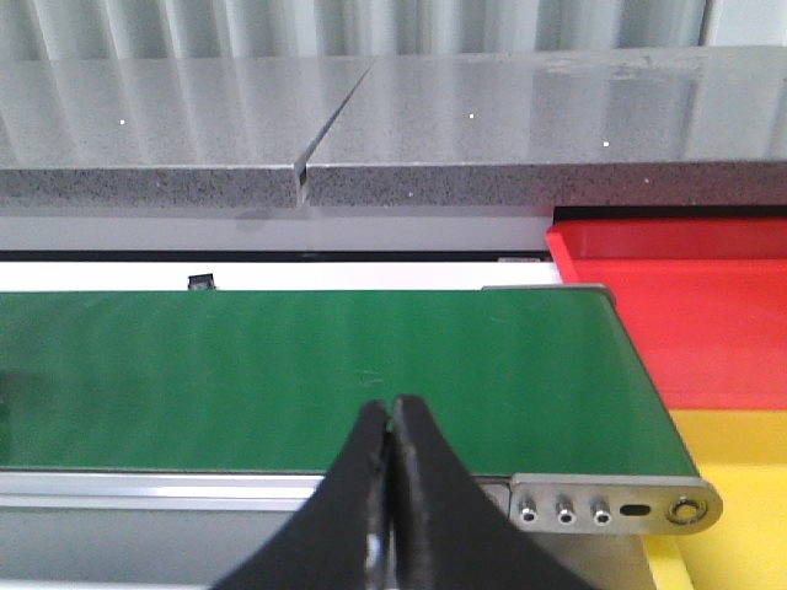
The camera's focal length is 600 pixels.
Q: Seen from the wrist camera, if the gripper carried a box over to the green conveyor belt at <189, 380>, which way would the gripper move, left or right?
A: Left.
Q: If the goal is to get the green conveyor belt at <189, 380> farther from the photo's vertical midline, should I tap its left or right side?
A: Right.
